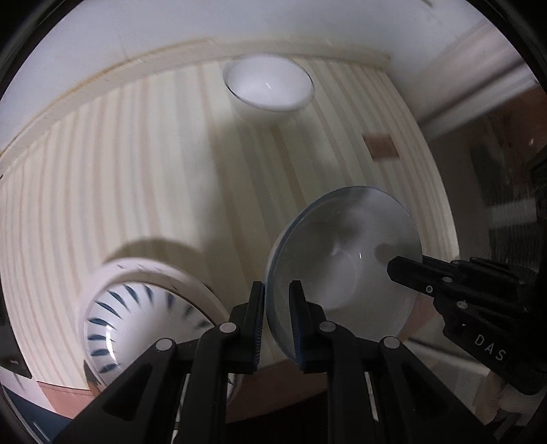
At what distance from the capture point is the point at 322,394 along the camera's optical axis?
0.233 metres

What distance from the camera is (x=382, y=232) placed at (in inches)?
5.44

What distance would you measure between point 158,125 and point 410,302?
34.3 centimetres

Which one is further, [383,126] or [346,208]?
[383,126]

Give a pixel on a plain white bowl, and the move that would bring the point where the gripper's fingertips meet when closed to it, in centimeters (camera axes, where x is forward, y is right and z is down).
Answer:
(268, 85), offset (11.7, -0.9, -24.4)

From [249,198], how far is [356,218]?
0.139 m

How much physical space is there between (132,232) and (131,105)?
19.8 cm

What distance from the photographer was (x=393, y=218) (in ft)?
0.435

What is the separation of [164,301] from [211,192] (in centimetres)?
13.2

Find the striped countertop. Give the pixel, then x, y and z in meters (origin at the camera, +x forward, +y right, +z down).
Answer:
(154, 178), at (0.219, -0.148, -0.065)

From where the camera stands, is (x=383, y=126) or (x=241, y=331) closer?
(x=241, y=331)

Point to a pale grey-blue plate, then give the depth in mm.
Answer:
(345, 263), 148 mm

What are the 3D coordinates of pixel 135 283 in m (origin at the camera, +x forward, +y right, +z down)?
(0.169, -0.138, 0.052)

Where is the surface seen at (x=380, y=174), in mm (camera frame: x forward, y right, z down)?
(293, 168, -90)

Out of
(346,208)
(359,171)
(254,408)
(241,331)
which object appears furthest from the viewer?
(359,171)

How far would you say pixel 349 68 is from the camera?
31.8cm

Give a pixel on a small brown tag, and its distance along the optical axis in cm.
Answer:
(381, 149), 30.1 cm

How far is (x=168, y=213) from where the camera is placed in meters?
0.220

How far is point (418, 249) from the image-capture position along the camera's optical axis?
130 mm

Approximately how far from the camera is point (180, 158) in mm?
229

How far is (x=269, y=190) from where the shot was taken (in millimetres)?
250
